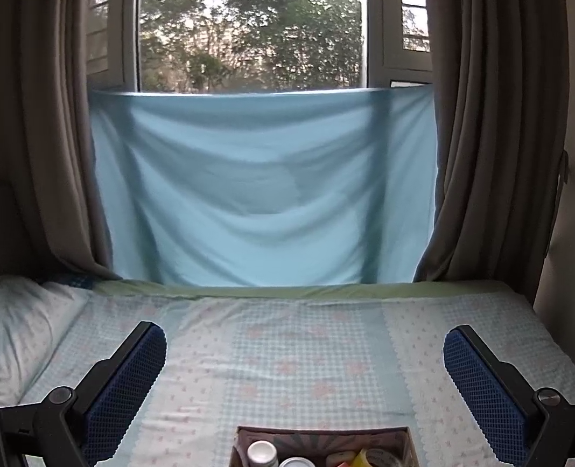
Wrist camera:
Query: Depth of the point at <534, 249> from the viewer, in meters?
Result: Around 0.942 m.
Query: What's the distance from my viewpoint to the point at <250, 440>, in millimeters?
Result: Around 530 mm.
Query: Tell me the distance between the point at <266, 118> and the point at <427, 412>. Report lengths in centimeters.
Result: Around 99.2 cm.
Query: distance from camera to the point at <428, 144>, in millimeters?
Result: Around 1076 mm.
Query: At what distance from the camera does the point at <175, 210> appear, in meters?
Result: Around 1.220 m.
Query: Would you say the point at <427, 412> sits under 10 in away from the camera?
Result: No.
